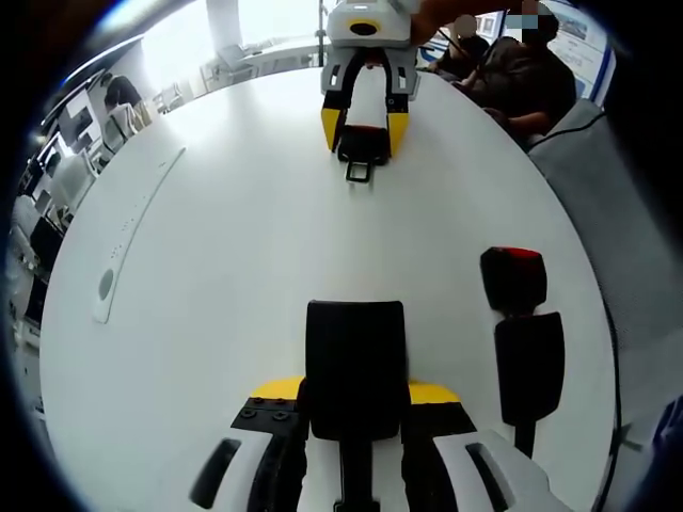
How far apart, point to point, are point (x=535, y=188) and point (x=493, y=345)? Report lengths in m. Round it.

0.24 m

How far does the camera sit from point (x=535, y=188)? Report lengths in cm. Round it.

22 cm

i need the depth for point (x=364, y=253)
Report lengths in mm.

169 mm

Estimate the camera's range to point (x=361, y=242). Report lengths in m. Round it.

0.17 m

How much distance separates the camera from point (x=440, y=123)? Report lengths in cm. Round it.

28 cm

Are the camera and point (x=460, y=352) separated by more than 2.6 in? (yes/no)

yes

